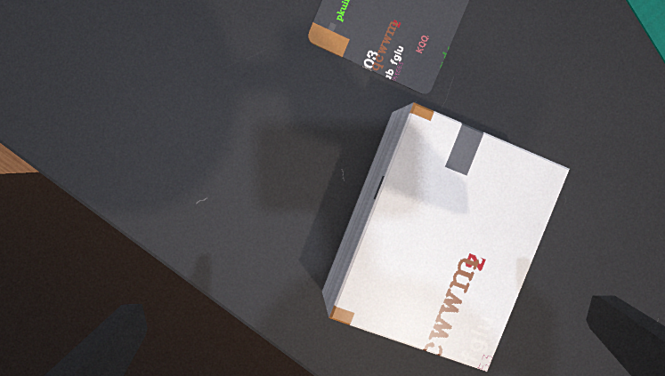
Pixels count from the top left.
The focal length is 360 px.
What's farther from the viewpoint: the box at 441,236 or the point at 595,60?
the point at 595,60
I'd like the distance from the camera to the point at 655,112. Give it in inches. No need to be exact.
about 6 in
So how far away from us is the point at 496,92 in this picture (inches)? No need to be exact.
about 6 in
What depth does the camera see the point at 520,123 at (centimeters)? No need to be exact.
about 15 cm
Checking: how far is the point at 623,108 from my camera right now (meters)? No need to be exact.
about 0.16 m
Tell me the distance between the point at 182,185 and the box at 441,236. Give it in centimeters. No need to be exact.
about 10 cm
